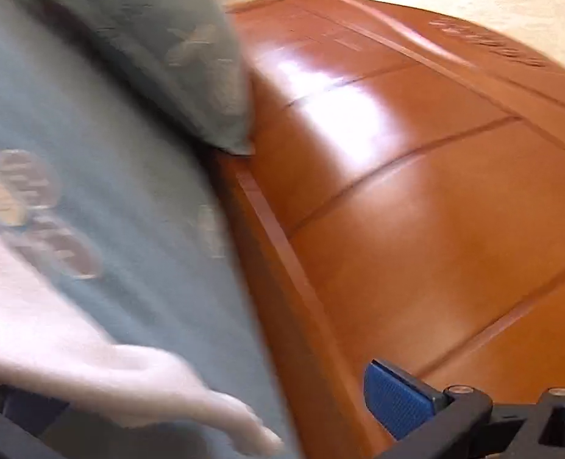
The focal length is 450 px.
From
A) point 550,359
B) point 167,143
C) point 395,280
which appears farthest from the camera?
point 167,143

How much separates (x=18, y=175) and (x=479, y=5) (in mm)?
1160

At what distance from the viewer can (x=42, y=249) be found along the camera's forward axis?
230mm

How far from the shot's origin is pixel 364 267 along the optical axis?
49.9cm

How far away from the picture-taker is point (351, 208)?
1.847ft

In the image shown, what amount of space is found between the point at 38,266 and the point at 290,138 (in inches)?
21.55

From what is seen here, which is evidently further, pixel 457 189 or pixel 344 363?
pixel 457 189

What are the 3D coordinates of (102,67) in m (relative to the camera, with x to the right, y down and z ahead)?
(-0.267, -0.253, 0.627)

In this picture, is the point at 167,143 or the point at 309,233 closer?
the point at 309,233

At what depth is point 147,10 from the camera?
1.960 feet

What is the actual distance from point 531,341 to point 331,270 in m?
0.238

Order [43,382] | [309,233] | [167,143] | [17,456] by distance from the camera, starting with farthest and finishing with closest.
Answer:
[167,143], [309,233], [43,382], [17,456]

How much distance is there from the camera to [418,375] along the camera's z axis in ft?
1.293

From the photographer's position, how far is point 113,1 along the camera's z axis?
1.854ft

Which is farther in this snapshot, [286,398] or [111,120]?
[111,120]

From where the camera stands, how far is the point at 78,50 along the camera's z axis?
57.1cm

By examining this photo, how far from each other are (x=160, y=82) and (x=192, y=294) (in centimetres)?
41.4

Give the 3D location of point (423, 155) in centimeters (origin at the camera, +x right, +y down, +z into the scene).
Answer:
(18.8, -9.9, 57.8)

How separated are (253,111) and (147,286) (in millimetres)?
579

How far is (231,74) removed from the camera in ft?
2.423

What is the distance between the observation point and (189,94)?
2.237 feet

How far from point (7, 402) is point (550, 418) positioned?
0.382ft

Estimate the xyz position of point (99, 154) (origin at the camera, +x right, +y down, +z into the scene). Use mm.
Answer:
(-172, -73, 403)
